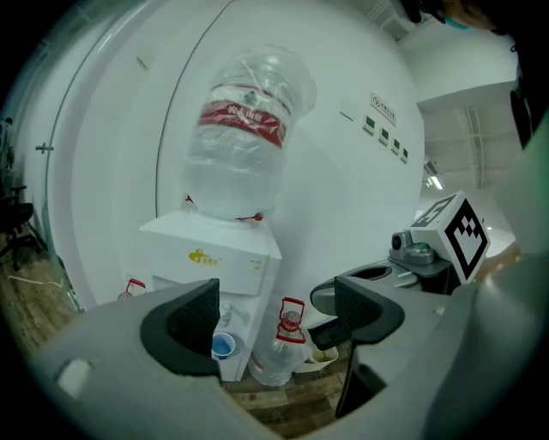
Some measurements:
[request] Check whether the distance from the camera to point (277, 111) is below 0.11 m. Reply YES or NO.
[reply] NO
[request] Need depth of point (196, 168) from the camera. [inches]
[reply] Approx. 8.7 in
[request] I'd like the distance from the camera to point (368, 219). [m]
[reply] Approx. 0.638 m
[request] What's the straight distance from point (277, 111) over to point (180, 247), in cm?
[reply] Approx. 32.8 cm
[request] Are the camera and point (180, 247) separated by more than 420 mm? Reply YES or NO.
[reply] NO
